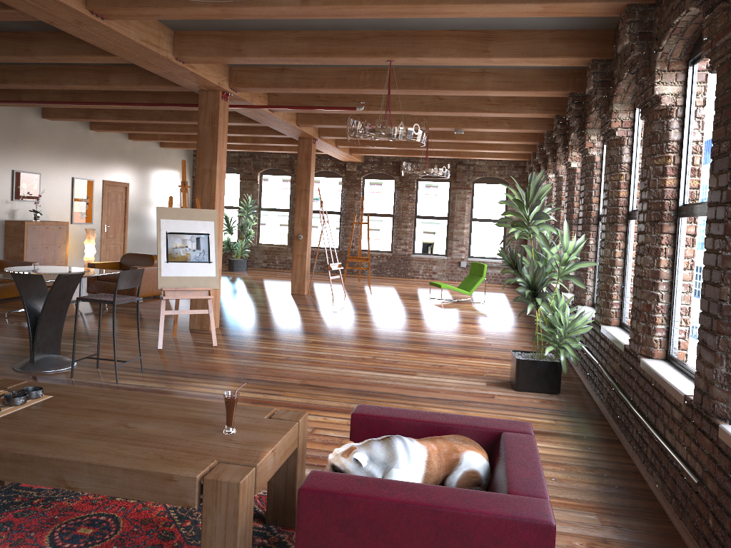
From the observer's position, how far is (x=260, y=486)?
2.51 meters

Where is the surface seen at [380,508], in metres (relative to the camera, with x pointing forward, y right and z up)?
(2.12, 0.05, -0.88)

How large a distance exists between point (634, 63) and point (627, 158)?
4.57 feet

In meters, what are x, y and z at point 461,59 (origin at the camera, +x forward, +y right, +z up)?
(6.08, 0.92, 1.78)

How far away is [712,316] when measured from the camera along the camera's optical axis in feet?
10.0

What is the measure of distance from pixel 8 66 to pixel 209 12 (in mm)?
5063

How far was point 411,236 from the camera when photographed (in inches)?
668

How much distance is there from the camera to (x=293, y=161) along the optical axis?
17425mm

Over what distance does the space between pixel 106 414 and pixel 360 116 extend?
3845mm

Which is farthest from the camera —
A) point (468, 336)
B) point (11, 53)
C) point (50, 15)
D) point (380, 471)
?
point (468, 336)

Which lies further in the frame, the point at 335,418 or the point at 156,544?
the point at 335,418

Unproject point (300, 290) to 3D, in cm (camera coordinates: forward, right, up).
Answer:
(1249, -128, -91)

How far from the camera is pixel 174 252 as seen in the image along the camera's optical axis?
7.21 m

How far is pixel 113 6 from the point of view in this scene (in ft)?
16.7

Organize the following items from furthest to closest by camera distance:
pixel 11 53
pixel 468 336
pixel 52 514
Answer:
pixel 468 336 > pixel 11 53 > pixel 52 514

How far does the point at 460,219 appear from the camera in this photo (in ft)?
54.7

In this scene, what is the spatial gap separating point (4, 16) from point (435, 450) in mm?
5229

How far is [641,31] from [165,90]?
242 inches

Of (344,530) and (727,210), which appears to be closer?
(344,530)

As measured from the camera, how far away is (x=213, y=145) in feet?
26.5

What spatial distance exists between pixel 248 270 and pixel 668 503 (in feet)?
48.6

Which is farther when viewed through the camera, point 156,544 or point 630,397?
point 630,397

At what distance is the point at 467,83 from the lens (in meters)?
7.46
